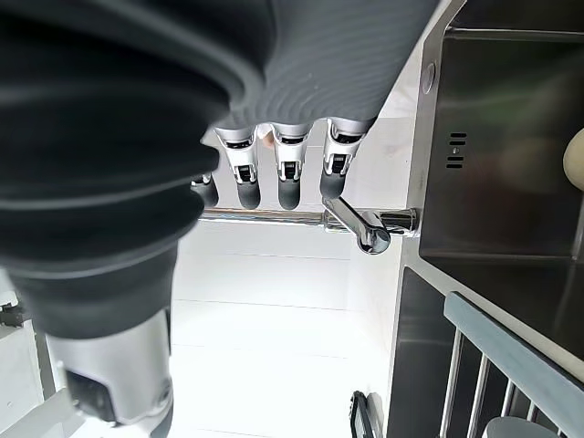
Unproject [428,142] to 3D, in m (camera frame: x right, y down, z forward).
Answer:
(0.200, -0.121, 0.381)

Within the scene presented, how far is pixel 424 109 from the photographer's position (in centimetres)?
39.9

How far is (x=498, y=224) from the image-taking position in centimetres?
36.9

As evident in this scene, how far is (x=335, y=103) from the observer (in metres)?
0.089

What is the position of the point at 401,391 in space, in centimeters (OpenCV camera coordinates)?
(21.5, 27.0, 49.7)

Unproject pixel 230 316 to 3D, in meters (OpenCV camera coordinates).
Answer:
(-0.268, 0.470, 1.650)

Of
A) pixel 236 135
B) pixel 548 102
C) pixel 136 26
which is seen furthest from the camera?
pixel 548 102

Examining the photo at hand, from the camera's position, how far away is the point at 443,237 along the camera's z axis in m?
0.390

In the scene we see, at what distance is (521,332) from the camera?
220mm

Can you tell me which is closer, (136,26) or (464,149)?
(136,26)

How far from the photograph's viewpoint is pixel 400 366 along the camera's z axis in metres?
0.489

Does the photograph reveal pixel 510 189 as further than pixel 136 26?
Yes

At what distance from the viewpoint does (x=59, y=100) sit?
1.69 inches

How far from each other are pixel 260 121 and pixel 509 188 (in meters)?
0.400

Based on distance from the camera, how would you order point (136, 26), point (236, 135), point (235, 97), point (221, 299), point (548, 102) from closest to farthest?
point (136, 26)
point (235, 97)
point (236, 135)
point (548, 102)
point (221, 299)

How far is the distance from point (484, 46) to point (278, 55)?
408 millimetres

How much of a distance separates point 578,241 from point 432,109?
241 mm

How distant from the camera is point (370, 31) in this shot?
6.5 cm

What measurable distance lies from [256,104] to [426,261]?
1.235 feet

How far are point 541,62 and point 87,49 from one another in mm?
470

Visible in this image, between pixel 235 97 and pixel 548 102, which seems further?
pixel 548 102

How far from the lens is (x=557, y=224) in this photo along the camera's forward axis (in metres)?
0.353

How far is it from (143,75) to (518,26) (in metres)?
0.443
